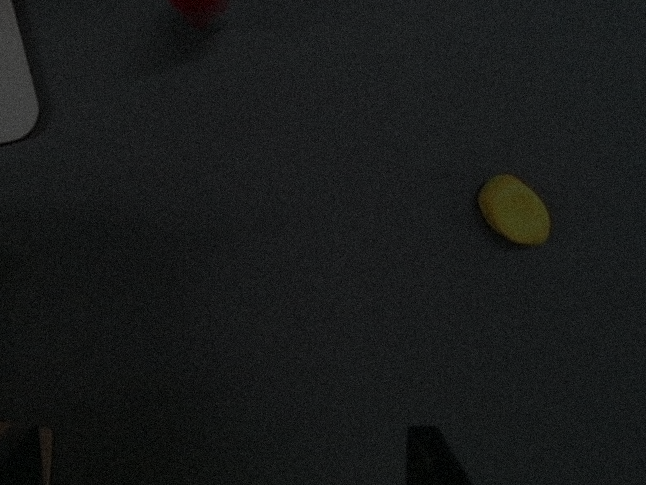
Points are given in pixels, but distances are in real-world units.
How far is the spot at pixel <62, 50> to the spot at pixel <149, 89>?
Approximately 0.101 metres

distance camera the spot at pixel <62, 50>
Approximately 0.625 metres

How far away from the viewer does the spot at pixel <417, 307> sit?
Approximately 0.706 metres

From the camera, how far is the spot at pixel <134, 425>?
Approximately 0.705 metres

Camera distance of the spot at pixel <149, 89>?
Approximately 0.640 metres

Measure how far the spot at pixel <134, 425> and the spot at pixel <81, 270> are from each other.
Approximately 0.191 metres

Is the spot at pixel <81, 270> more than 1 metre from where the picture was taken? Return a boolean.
False

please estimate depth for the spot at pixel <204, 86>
Approximately 0.644 metres

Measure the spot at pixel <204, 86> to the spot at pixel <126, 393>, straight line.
Approximately 0.356 metres

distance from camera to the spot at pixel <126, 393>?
Approximately 0.697 metres

